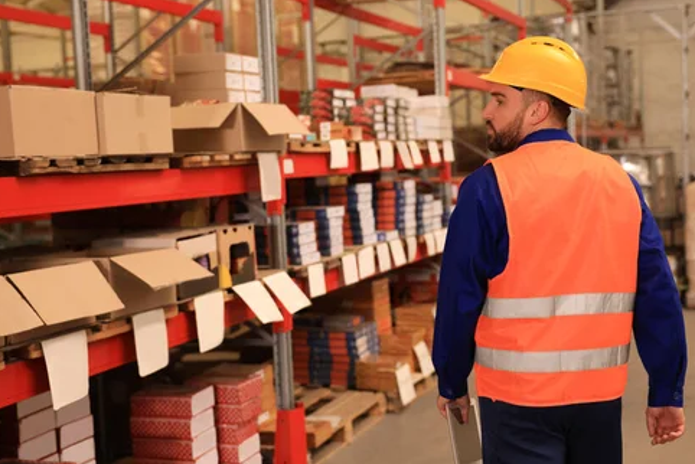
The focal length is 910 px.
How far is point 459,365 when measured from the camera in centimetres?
294

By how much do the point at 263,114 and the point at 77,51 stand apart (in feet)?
3.00

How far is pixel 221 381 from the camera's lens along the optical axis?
480 centimetres

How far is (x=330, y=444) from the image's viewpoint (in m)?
5.79

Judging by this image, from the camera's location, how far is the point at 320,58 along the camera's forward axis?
12928mm

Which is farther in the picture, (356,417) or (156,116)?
(356,417)

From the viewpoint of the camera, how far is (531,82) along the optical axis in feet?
9.64

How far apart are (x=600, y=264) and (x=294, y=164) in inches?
105

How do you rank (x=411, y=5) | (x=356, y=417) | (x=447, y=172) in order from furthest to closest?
1. (x=411, y=5)
2. (x=447, y=172)
3. (x=356, y=417)

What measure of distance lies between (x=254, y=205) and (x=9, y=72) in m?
6.86

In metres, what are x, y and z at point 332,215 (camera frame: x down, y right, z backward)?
(-0.10, -0.09, -5.73)

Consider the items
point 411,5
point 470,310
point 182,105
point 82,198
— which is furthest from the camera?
point 411,5

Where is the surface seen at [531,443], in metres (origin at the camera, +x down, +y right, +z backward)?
(0.66, 0.57, -2.84)

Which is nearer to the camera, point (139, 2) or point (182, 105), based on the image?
point (182, 105)

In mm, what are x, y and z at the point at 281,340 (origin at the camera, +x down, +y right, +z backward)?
(589, -355, -4948)

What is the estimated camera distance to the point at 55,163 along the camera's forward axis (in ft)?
10.9

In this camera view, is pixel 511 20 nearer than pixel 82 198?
No

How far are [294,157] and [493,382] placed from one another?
8.64 ft

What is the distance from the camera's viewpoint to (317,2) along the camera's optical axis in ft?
27.5

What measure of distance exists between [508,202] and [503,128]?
35 cm

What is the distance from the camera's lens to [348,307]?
7.12 meters

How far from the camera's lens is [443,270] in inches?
113

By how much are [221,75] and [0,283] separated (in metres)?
1.99
